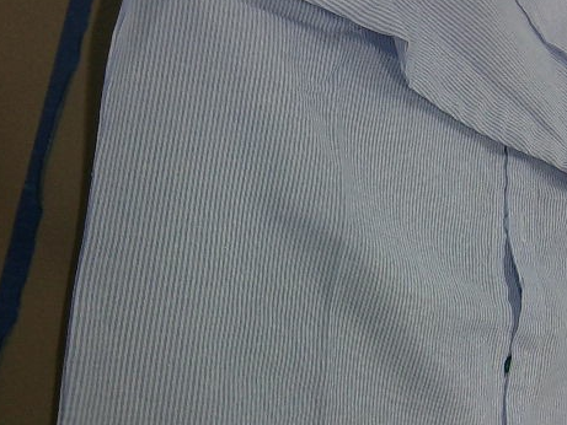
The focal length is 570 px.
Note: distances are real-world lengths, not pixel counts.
1. The spot at <277, 301> from the spot at <518, 36>, distance?
Around 10.2 in
2. Find the depth of the spot at <111, 412>.
Around 10.1 in
3. How far is the spot at <402, 105> away from the spot at <30, 1>?
Around 8.0 in
4. Give me the depth of the spot at <402, 105>.
Around 13.7 in
